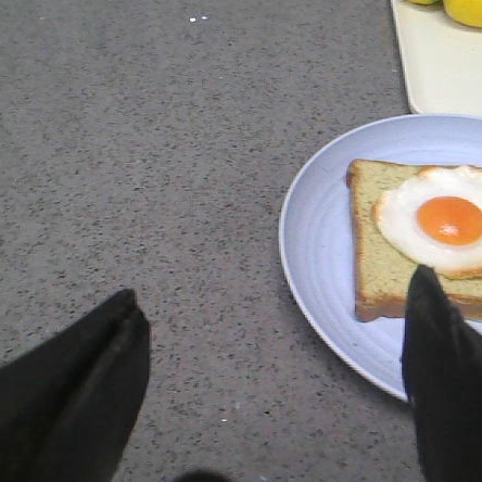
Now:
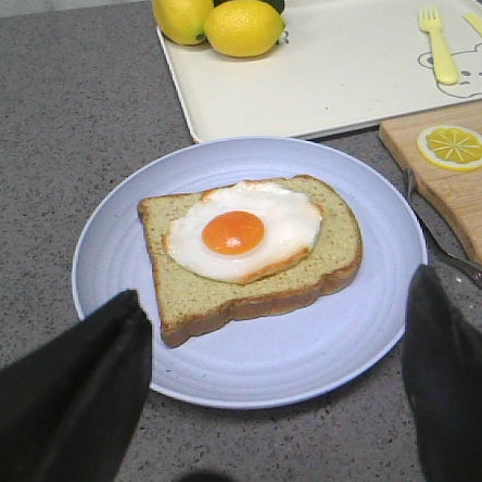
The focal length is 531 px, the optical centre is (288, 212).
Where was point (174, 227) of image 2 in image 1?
[386, 197]
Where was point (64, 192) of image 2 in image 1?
[273, 133]
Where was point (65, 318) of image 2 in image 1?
[259, 259]
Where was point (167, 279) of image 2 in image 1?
[371, 250]
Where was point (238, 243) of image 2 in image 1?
[454, 233]
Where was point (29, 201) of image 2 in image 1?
[240, 134]
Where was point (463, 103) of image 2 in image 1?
out of view
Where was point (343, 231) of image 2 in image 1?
out of view
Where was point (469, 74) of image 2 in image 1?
out of view
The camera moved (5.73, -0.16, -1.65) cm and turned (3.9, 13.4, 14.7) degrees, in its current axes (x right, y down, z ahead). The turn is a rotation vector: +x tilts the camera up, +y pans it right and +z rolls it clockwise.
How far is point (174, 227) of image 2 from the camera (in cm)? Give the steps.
In image 1: (386, 197)
Lens distortion: small
Without the rotation = (386, 197) rotated by (-3.9, -13.4, -14.7) degrees = (260, 225)
Parallax in x = 260 - 174 = 86 px
Pixels from centre = 260 - 288 = -28 px
Depth = (focal length · move right - pixels from centre · move ahead) / parallax = (531 · 5.73 - (-28) · (-1.65)) / 86 = (3042.63 - 46.2) / 86 = 2996.43 / 86 = 34.8 cm
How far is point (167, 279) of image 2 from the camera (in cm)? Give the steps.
In image 1: (371, 250)
Lens distortion: small
Without the rotation = (371, 250) rotated by (-3.9, -13.4, -14.7) degrees = (259, 279)
Parallax in x = 259 - 167 = 92 px
Pixels from centre = 259 - 288 = -29 px
Depth = (focal length · move right - pixels from centre · move ahead) / parallax = (531 · 5.73 - (-29) · (-1.65)) / 92 = (3042.63 - 47.85) / 92 = 2994.78 / 92 = 32.6 cm
